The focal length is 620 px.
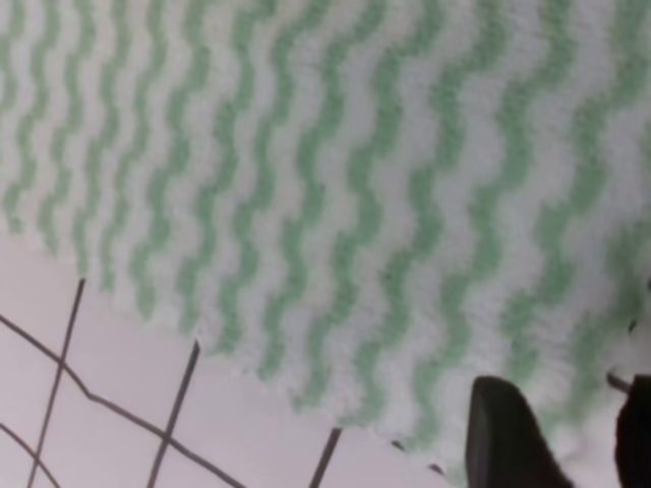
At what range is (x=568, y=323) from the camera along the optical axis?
12.5cm

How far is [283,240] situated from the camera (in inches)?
5.93

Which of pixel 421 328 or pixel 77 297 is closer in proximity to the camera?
pixel 421 328

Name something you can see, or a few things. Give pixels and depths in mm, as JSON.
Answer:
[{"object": "towel", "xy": [306, 183], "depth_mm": 145}]

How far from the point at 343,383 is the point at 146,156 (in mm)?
80

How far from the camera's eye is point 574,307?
0.12 meters

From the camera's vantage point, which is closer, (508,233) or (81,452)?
(508,233)

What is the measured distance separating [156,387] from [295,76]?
0.10 m

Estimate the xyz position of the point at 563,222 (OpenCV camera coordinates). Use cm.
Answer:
(4.9, -0.8, 12.2)

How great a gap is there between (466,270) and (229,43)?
0.08 m

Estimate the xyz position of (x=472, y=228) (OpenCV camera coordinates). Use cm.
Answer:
(3.3, -0.7, 13.0)

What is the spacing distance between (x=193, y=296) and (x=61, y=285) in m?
0.05

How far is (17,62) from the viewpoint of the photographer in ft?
0.60

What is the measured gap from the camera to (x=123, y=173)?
0.17 meters

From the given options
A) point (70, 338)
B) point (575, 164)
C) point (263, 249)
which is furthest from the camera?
point (70, 338)

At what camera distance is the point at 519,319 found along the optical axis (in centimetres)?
12.8

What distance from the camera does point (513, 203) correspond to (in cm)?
12.6

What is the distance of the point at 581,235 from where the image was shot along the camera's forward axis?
0.12 m
